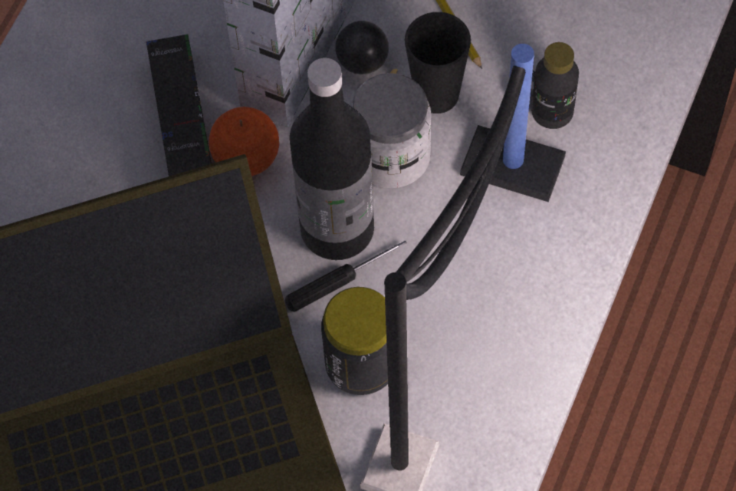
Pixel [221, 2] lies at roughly 2.13 meters from the camera.
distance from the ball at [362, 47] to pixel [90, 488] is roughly 0.54 meters
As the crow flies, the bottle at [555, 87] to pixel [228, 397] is 0.45 meters.
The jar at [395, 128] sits 1.93 meters from the camera.
